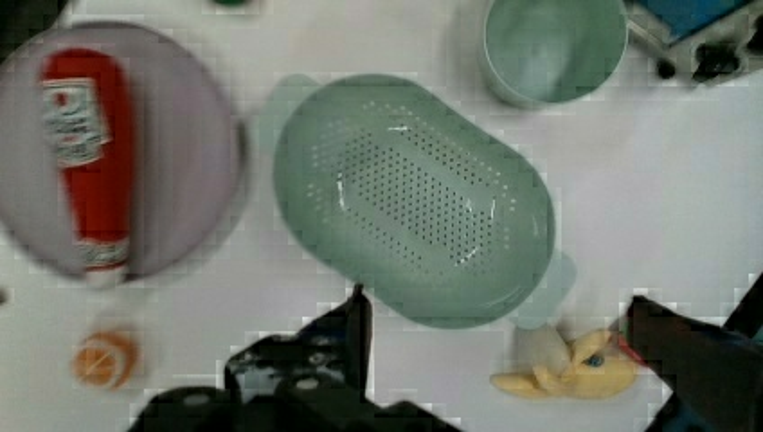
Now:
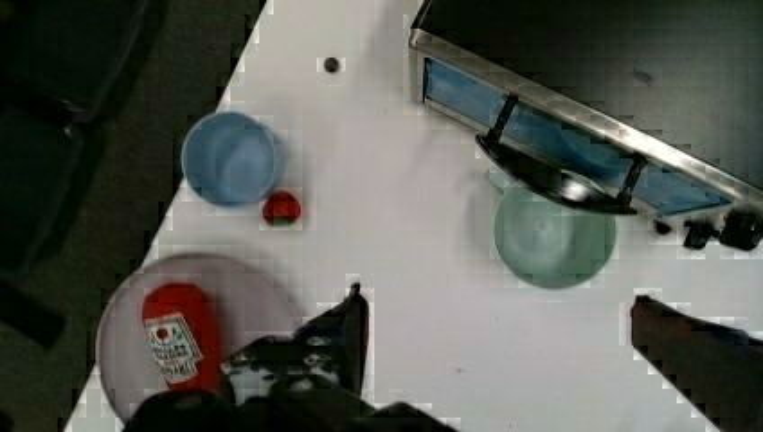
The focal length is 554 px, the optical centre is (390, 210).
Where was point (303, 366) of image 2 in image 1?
on the gripper
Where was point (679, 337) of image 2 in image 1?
on the gripper
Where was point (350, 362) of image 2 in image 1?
on the gripper
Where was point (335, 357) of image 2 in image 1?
on the gripper
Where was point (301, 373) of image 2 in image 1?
on the gripper
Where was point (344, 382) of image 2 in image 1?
on the gripper
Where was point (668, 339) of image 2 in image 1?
on the gripper
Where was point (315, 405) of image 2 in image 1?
on the gripper
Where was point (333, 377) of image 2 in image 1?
on the gripper
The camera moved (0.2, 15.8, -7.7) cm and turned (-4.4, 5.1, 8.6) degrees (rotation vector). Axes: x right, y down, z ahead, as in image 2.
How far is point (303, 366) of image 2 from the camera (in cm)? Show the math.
Match in image 1: it moves with the camera, so can't triangulate
Estimated depth ~ 11.1 cm
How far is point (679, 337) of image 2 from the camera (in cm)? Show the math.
Match in image 1: it moves with the camera, so can't triangulate
Estimated depth ~ 14.5 cm
